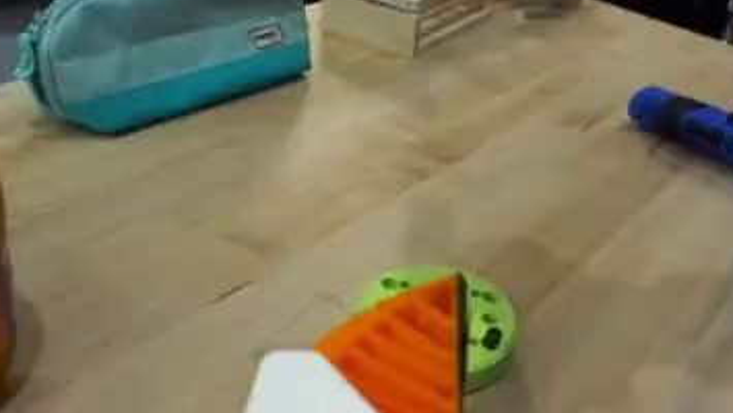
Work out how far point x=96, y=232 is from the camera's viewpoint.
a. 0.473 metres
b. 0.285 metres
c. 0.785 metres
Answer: a
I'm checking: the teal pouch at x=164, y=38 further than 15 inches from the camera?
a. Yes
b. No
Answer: a
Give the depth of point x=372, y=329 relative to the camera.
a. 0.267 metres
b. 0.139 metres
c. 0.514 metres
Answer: b
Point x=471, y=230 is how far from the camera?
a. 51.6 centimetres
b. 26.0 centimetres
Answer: a
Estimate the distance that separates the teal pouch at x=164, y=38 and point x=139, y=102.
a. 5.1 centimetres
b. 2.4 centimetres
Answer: a
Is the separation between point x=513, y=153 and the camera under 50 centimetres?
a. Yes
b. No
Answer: b
